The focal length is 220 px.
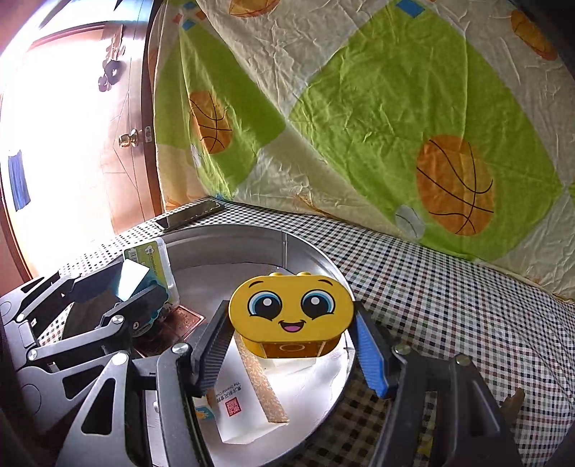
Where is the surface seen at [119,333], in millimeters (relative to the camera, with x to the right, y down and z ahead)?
(-87, 44, 81)

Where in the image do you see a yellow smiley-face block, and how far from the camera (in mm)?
(291,313), 101 mm

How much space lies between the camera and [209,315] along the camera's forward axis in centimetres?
21.4

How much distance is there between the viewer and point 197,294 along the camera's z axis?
0.240 m

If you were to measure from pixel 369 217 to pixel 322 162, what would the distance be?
135mm

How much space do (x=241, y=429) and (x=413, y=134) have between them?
1.271 feet

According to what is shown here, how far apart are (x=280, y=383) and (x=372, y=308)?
5.43 inches

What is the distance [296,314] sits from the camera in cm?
10.1

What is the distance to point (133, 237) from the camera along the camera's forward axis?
1.229 feet

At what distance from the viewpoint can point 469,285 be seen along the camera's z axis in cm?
25.8

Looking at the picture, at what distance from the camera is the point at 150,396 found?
4.85 inches

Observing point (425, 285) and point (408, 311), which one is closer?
point (408, 311)

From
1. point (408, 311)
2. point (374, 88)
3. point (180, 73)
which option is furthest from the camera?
point (180, 73)

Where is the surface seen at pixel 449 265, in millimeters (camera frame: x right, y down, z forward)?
(273, 30, 307)

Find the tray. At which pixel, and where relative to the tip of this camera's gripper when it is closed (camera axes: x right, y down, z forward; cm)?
(252, 233), offset (-4.7, -5.4, 13.8)

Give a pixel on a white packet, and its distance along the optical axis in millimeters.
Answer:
(248, 406), 108 millimeters

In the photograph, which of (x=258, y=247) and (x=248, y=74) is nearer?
(x=258, y=247)

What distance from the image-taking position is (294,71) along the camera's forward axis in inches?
11.54

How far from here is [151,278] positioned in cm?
13.0

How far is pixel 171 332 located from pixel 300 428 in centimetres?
13.8

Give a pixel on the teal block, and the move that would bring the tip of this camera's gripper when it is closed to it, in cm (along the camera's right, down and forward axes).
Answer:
(131, 280), offset (-11.3, -1.3, -0.4)

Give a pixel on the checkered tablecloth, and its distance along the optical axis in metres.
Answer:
[449, 305], 0.231 metres
